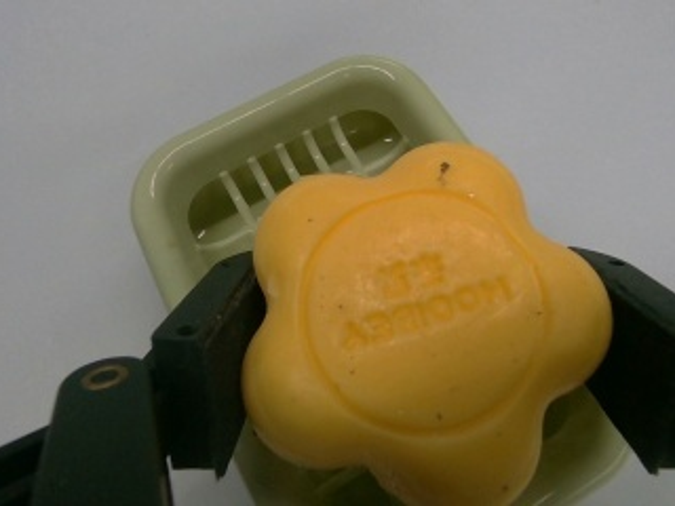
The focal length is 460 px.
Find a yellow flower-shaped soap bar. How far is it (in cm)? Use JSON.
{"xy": [437, 327], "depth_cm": 6.3}
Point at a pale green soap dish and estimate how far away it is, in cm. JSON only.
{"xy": [355, 112], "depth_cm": 13.1}
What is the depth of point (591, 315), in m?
0.070
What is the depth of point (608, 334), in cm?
7.3
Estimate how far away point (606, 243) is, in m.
0.141
